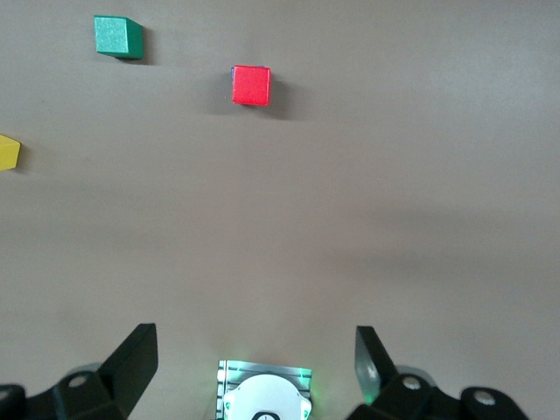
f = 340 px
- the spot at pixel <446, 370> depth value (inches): 27
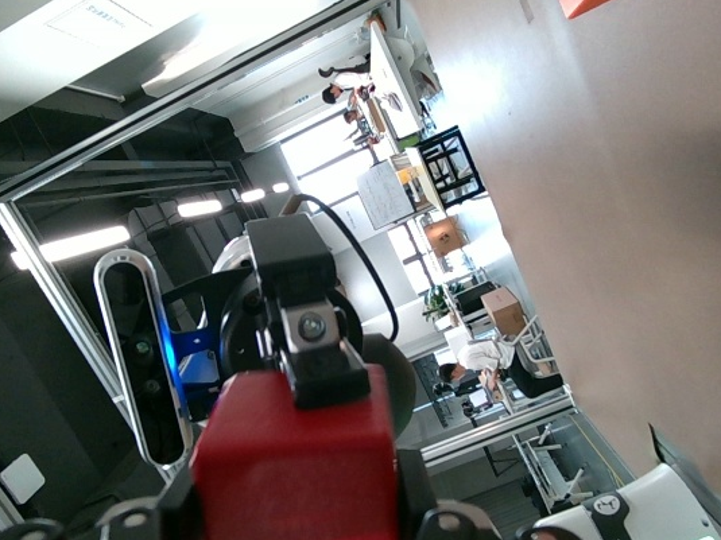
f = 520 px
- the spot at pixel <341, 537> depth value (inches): 5
